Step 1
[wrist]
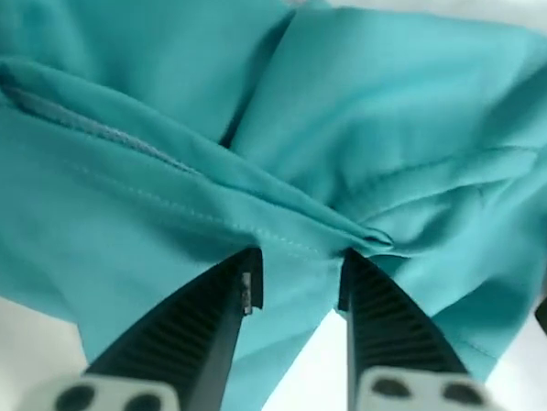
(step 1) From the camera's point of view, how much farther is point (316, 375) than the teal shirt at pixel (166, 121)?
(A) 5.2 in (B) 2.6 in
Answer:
(B) 2.6 in
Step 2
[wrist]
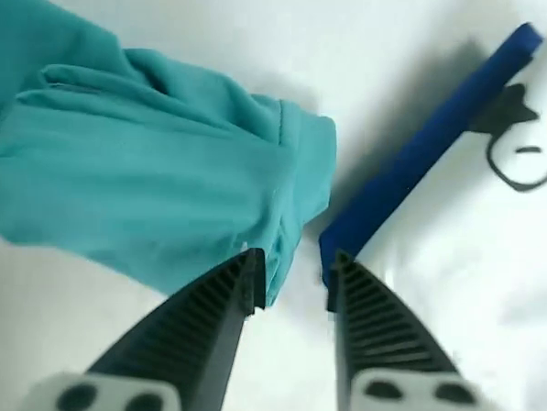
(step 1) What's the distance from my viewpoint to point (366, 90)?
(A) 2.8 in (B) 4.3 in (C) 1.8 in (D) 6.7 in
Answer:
(B) 4.3 in
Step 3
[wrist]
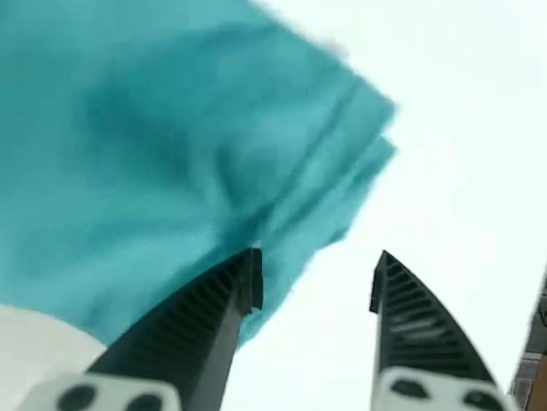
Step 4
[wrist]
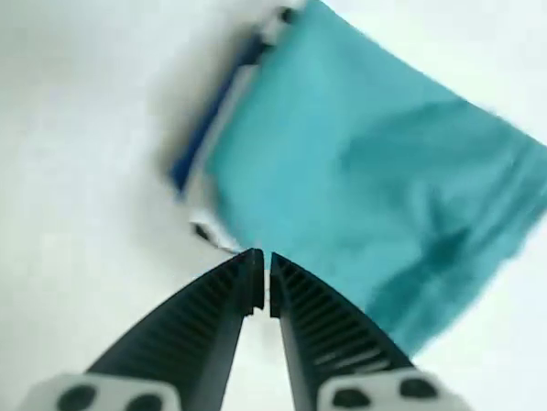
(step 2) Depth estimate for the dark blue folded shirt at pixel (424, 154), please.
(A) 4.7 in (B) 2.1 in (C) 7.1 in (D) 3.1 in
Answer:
(C) 7.1 in
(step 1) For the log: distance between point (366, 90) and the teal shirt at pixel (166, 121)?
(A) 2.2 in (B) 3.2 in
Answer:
(A) 2.2 in
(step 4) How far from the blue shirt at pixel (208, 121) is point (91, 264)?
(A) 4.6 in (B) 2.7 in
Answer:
(A) 4.6 in
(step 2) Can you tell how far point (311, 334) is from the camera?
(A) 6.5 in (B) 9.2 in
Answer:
(B) 9.2 in
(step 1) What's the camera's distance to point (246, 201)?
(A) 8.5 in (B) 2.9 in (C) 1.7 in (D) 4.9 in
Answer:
(D) 4.9 in
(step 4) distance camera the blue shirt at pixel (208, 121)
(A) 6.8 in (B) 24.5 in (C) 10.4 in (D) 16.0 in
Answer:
(C) 10.4 in
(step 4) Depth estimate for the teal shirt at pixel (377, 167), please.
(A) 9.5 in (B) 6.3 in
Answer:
(A) 9.5 in
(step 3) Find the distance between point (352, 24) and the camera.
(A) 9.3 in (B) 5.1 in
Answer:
(A) 9.3 in
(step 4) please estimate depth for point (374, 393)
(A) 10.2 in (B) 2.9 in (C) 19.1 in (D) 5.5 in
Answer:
(B) 2.9 in
